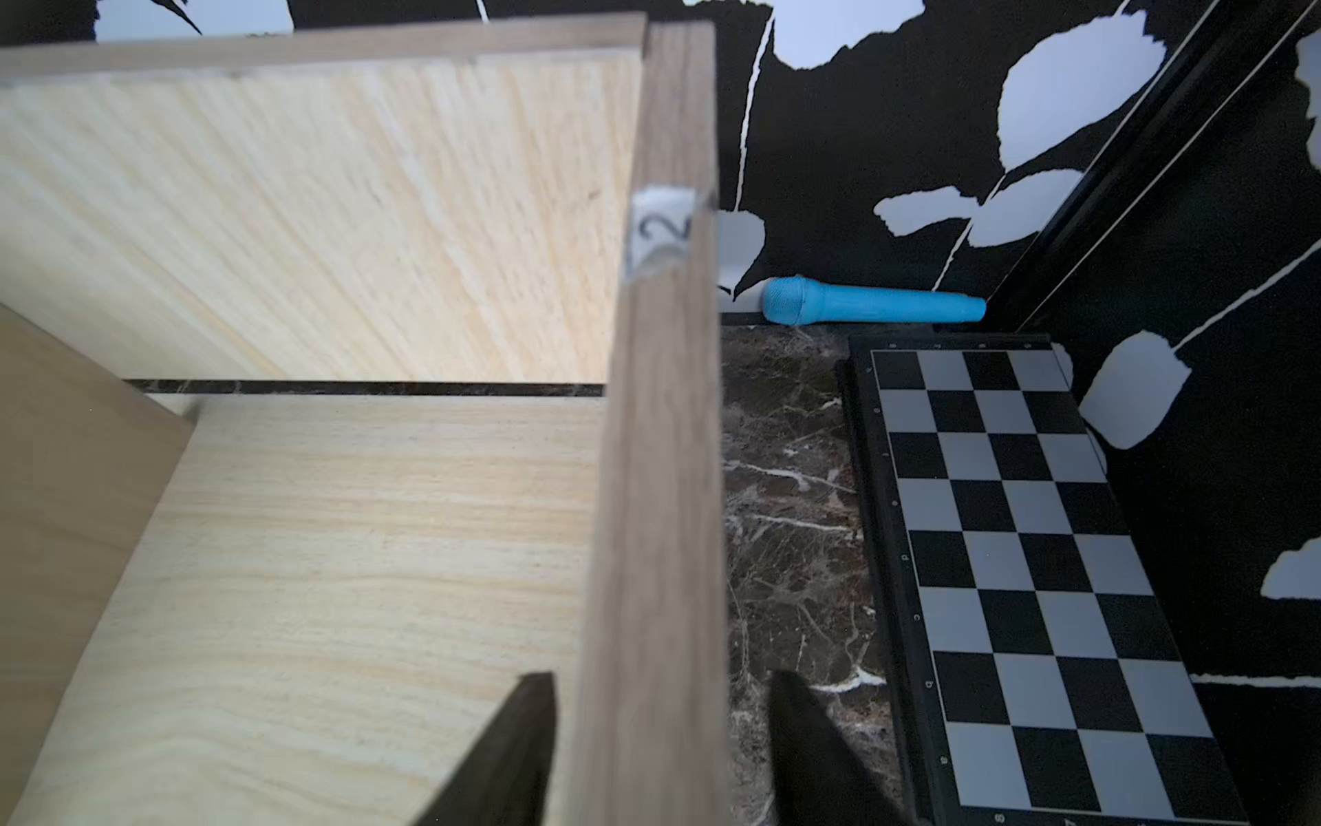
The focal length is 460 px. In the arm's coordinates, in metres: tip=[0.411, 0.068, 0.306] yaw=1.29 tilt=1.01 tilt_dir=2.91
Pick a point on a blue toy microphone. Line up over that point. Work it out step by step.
Blue toy microphone: pixel (800, 299)
Spot straight below the gripper: (656, 687)
Gap right in the picture ≈ 0.125 m
Gap up in the picture ≈ 0.339 m
Picture right, in the arm's axes = (cos(yaw), sin(yaw)) = (cos(1.29), sin(1.29)) = (0.277, 0.961)
Picture up, in the arm's axes = (-sin(yaw), cos(yaw)) = (-0.961, 0.277)
Move = gap right × picture right + gap up × picture up = 0.125 × (0.277, 0.961) + 0.339 × (-0.961, 0.277) = (-0.291, 0.214) m
Target = tip + move = (0.411, 0.068) + (-0.291, 0.214) = (0.120, 0.282) m
Distance to move = √((-0.291)² + 0.214²) = 0.361 m
Already lined up (within 0.02 m)? 0.361 ≥ 0.02, so no
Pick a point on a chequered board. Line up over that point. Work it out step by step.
Chequered board: pixel (1057, 707)
Spot straight below the gripper: (656, 687)
Gap right in the picture ≈ 0.240 m
Gap up in the picture ≈ 0.005 m, ignoring height (the point only appears below the landing spot because of the viewpoint)
Picture right, in the arm's axes = (cos(yaw), sin(yaw)) = (cos(1.29), sin(1.29)) = (0.277, 0.961)
Picture up, in the arm's axes = (-sin(yaw), cos(yaw)) = (-0.961, 0.277)
Move = gap right × picture right + gap up × picture up = 0.240 × (0.277, 0.961) + 0.005 × (-0.961, 0.277) = (0.062, 0.232) m
Target = tip + move = (0.411, 0.068) + (0.062, 0.232) = (0.473, 0.300) m
Distance to move = √(0.062² + 0.232²) = 0.240 m
Already lined up (within 0.02 m)? 0.240 ≥ 0.02, so no
